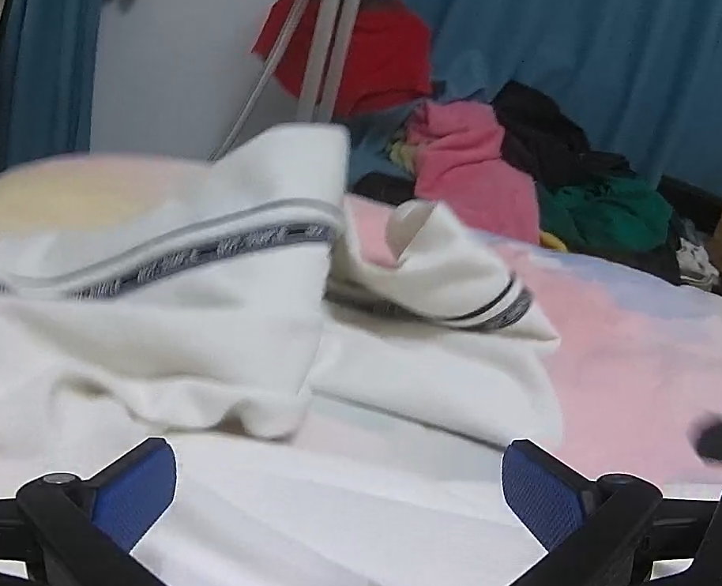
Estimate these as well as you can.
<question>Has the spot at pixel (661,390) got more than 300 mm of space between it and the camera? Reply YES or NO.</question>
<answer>YES.</answer>
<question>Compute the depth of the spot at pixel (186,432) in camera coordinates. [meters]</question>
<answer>0.286 m.</answer>
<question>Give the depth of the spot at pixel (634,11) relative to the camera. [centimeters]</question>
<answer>156.1 cm.</answer>
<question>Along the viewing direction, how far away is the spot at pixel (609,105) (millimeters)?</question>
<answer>1689 mm.</answer>
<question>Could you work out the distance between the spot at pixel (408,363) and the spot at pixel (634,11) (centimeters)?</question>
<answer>170.0 cm.</answer>
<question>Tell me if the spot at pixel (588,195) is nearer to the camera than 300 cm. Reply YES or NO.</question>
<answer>YES.</answer>
